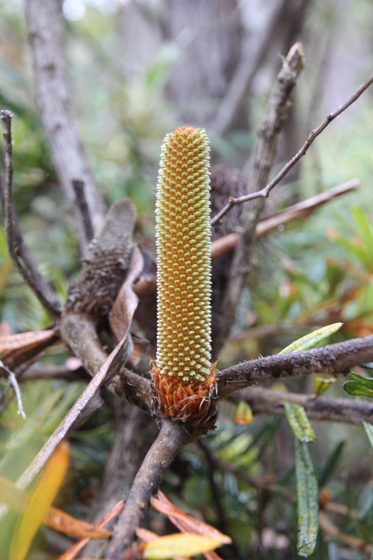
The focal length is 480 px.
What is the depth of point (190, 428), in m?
0.246
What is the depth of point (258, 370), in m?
0.249
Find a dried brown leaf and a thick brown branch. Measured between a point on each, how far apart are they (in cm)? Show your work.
Dried brown leaf: at (187, 520), depth ≈ 21.0 cm
Thick brown branch: at (146, 485), depth ≈ 20.7 cm
Offset across the image ≈ 2.4 cm
Depth offset = 21.0 − 20.7 = 0.3 cm
Straight-line distance = √(offset across the image² + depth offset²) = √(2.4² + 0.3²) = 2.4 cm
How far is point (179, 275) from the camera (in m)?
0.235
